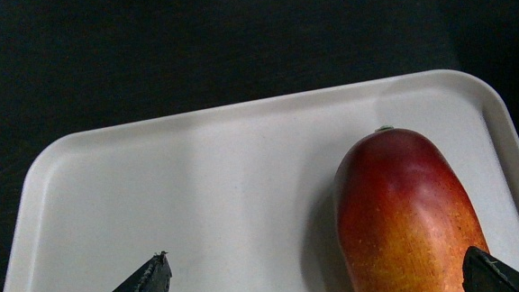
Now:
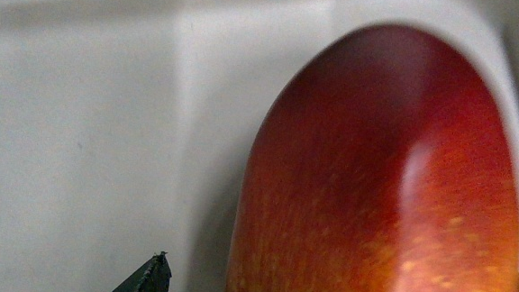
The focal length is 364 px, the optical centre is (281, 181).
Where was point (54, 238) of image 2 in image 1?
[226, 238]
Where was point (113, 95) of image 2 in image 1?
[253, 159]
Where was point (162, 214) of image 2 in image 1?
[285, 223]
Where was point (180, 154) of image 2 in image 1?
[293, 190]
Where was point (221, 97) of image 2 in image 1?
[314, 157]
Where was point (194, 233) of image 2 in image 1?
[304, 233]
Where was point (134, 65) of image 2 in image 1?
[264, 142]
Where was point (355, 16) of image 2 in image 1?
[390, 106]
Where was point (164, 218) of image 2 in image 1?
[287, 225]
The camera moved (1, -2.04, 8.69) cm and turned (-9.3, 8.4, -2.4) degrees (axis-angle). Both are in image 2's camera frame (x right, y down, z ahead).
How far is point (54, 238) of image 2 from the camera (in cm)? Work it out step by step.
In image 1: (226, 238)
Lens distortion: small
Without the rotation = (226, 238) rotated by (9.3, -8.4, 2.4) degrees = (169, 176)
Disparity in x = 169 − 54 = 115 px
Pixels from centre = 169 − 281 = -112 px
Depth = (focal length × move right − pixels from centre × move ahead) / disparity = (364 × 1 − (-112) × 8.69) / 115 = (364 − (-973.28)) / 115 = 1337.28 / 115 = 11.6 cm
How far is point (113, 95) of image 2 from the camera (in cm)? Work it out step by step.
In image 1: (253, 159)
Lens distortion: small
Without the rotation = (253, 159) rotated by (9.3, -8.4, 2.4) degrees = (199, 95)
Disparity in x = 199 − 113 = 86 px
Pixels from centre = 199 − 281 = -82 px
Depth = (focal length × move right − pixels from centre × move ahead) / disparity = (364 × 1 − (-82) × 8.69) / 86 = (364 − (-712.58)) / 86 = 1076.58 / 86 = 12.5 cm
